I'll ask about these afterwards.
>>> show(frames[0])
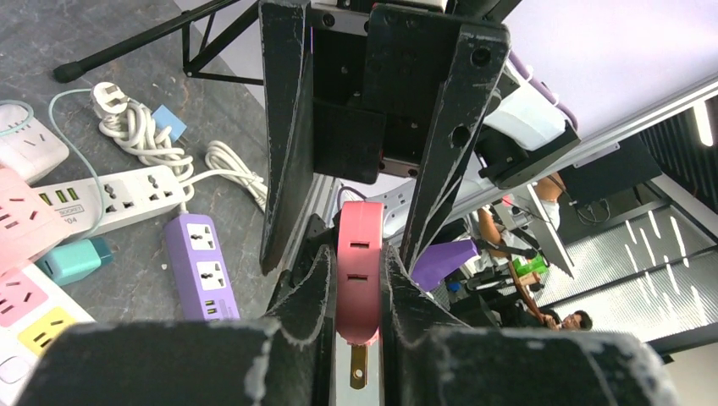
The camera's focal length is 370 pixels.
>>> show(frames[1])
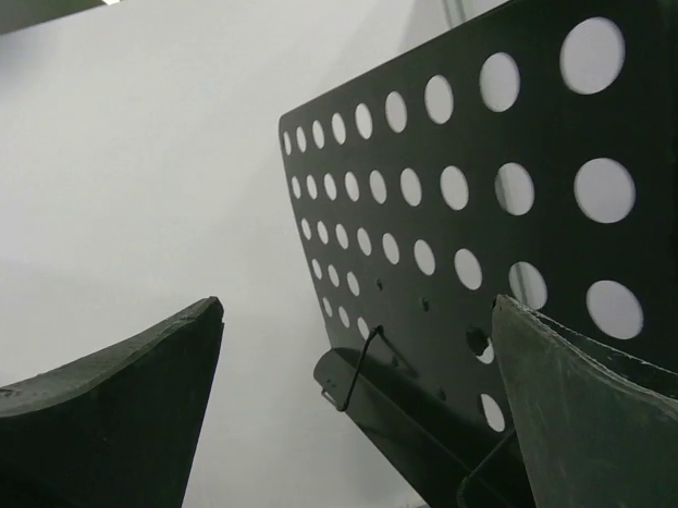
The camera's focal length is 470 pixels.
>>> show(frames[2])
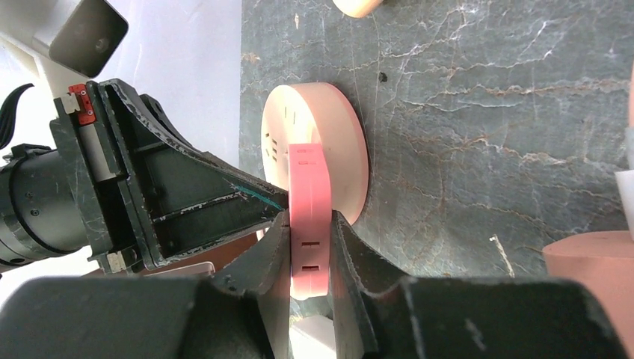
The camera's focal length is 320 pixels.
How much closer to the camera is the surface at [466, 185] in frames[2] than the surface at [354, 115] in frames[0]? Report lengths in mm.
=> 39
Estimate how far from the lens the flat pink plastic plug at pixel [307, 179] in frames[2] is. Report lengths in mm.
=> 128
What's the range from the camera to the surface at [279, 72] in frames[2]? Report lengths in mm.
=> 282
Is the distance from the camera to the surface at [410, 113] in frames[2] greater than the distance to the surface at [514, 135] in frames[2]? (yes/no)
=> Yes.
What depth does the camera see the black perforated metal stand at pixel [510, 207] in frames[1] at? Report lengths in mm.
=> 196
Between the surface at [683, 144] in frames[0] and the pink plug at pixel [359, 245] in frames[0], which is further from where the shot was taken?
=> surface at [683, 144] in frames[0]
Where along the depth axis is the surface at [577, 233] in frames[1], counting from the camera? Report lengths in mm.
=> 167
